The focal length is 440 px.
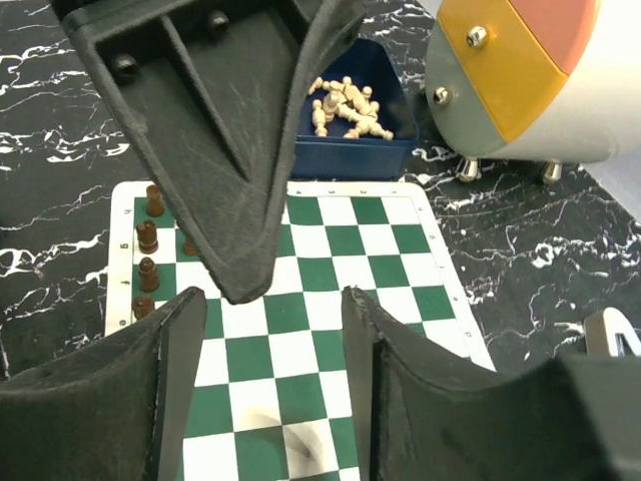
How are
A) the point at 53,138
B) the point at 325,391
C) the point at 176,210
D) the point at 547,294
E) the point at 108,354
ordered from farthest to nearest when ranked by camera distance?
the point at 547,294
the point at 53,138
the point at 325,391
the point at 176,210
the point at 108,354

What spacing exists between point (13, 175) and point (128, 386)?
15.94 inches

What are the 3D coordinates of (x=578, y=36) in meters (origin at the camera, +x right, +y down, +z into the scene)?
(0.210, -0.166, 0.366)

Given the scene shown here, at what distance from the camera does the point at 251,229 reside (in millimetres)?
122

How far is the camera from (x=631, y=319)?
0.485 metres

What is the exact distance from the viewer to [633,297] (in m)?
0.503

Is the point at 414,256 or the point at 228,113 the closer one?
the point at 228,113

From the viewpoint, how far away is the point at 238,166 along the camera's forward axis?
12.2 cm

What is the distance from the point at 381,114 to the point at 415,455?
52.5cm

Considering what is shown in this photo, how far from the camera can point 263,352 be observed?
1.171ft

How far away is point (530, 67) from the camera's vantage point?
407 mm

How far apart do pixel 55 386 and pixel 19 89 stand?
508 millimetres

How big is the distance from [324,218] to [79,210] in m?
0.233

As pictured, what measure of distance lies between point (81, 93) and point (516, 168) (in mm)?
533

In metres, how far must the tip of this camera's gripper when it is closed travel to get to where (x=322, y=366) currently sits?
0.232

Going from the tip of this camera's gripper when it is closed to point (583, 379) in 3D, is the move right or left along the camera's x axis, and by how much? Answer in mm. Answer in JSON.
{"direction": "right", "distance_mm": 38}

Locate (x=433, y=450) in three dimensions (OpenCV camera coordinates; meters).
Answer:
(0.016, 0.030, 0.062)

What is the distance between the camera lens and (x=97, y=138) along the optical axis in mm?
434

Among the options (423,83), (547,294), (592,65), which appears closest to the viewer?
(592,65)

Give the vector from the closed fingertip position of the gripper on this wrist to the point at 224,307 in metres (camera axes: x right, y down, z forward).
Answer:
(-0.066, 0.038, 0.221)

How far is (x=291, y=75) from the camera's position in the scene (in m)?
0.131

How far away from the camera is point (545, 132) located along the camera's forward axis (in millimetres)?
432

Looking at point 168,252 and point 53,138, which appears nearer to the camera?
point 168,252

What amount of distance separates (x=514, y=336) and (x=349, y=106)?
0.322 metres

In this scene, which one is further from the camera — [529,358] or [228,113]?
[529,358]

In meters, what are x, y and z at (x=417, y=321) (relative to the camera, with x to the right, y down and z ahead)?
(0.090, 0.075, 0.412)

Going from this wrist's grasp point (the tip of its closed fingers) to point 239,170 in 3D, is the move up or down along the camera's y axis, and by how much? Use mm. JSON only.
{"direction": "up", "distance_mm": 39}
